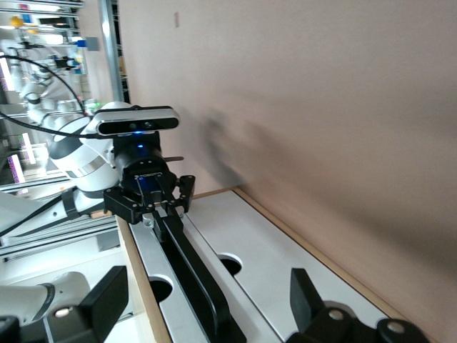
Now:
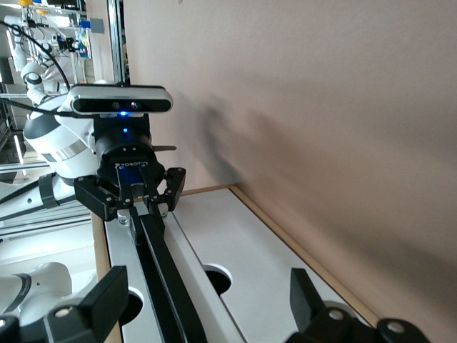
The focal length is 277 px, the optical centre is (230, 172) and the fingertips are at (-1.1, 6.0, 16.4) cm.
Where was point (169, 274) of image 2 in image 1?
[194, 261]
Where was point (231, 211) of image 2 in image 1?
[237, 210]
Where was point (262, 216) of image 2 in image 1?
[264, 212]
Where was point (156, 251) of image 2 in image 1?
[180, 244]
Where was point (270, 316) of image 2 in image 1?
[275, 288]
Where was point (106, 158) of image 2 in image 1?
[127, 172]
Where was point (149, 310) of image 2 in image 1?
[178, 290]
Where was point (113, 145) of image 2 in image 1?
[132, 160]
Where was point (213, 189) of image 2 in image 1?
[219, 192]
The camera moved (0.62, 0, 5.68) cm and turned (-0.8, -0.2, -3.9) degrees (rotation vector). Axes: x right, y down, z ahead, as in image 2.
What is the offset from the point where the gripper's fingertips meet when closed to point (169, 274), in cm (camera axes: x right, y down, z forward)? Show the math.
In image 1: (194, 261)
Lens distortion: small
Corrected for the turn = (194, 261) rotated by (0.8, 0.2, 3.9) degrees = (189, 254)
Shift in x = 189 - 169 = 20 px
Pixels from centre = 189 - 230 = -41 px
Depth = (focal length * move right - pixels from centre * move ahead) / shift = (277 * 0.62 - (-41) * 5.68) / 20 = (171.74 - (-232.88)) / 20 = 404.62 / 20 = 20.2 cm
Right of the camera = (x - centre x) * depth / focal length = (169 - 230) * 20.2 / 277 = -4.4 cm
Down from the camera = (y - centre y) * depth / focal length = (274 - 172) * 20.2 / 277 = 7.4 cm
Offset = (right, down, depth) - fingertips = (-4.4, 7.4, 20.2) - (-1.1, 6.0, 16.4) = (-3.3, 1.4, 3.8) cm
If I closed now, would that point be between the fingertips? no
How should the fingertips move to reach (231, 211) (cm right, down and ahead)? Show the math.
In image 1: (237, 210)
Lens distortion: small
Corrected for the turn = (237, 210) rotated by (0.8, 0.2, 3.9) degrees = (235, 206)
Shift in y = 206 - 211 = -5 px, too small to triangulate
Estimated depth ~ 35.9 cm
Right of the camera = (x - centre x) * depth / focal length = (231 - 230) * 35.9 / 277 = 0.1 cm
Down from the camera = (y - centre y) * depth / focal length = (211 - 172) * 35.9 / 277 = 5.1 cm
Offset = (right, down, depth) - fingertips = (0.1, 5.1, 35.9) - (-1.1, 6.0, 16.4) = (1.2, -0.9, 19.5) cm
If I closed now, would that point be between the fingertips? no
